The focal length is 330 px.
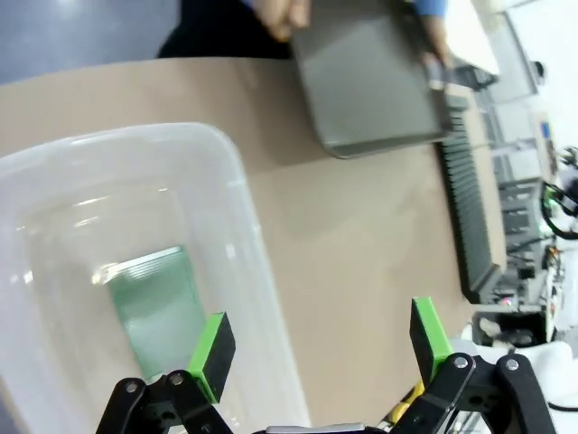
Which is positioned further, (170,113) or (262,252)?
(170,113)

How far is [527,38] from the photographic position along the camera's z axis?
2217mm

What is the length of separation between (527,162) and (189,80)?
10.852ft

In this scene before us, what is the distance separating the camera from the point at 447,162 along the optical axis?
2.108ft

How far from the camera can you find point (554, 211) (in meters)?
1.979

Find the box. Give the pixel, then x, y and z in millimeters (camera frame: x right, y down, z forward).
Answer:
[237, 193], at (-39, -21, 248)

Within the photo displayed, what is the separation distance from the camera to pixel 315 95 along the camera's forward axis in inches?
14.44

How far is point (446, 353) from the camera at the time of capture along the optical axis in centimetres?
9.3

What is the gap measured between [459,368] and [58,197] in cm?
31.3

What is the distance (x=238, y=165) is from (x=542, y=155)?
236.2 cm

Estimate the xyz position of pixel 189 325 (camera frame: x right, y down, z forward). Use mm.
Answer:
(-101, 104, 311)

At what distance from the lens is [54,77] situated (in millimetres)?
242

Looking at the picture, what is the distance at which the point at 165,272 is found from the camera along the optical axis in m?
0.302

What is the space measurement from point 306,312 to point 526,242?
221.5cm

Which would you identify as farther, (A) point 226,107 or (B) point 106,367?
(A) point 226,107

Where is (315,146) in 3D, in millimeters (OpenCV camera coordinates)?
(36, -102, 439)

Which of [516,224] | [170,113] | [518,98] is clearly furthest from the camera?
[518,98]

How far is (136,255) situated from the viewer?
28.7cm
